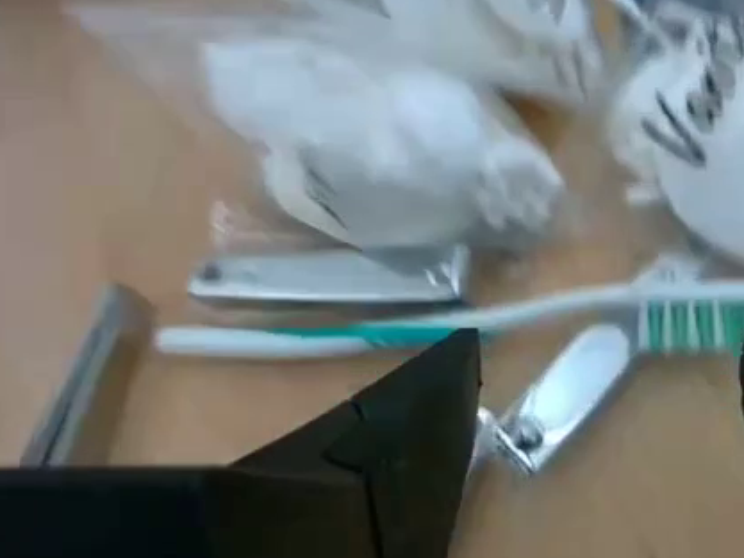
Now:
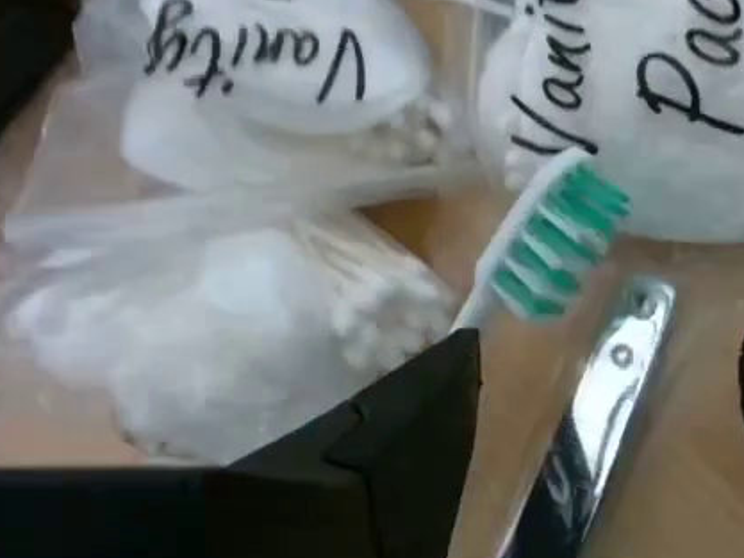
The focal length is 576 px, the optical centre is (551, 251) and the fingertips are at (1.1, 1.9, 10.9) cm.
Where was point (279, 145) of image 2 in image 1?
[479, 21]
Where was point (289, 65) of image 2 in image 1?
out of view
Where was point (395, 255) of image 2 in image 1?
[529, 141]
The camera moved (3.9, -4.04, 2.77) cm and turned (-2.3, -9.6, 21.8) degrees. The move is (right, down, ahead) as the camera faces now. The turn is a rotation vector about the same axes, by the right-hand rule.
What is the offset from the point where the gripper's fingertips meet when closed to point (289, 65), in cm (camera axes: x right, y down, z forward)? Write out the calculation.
In image 1: out of view, so can't triangulate
Estimated depth ≈ 12.3 cm
Right of the camera = (x - centre x) × depth / focal length = (289 - 551) × 12.3 / 576 = -5.6 cm
Down from the camera = (y - centre y) × depth / focal length = (65 - 251) × 12.3 / 576 = -4.0 cm
Offset = (right, down, depth) - fingertips = (-5.6, -4.0, 12.3) - (1.1, 1.9, 10.9) = (-6.7, -5.9, 1.4) cm
If I closed now, would that point be between the fingertips? no
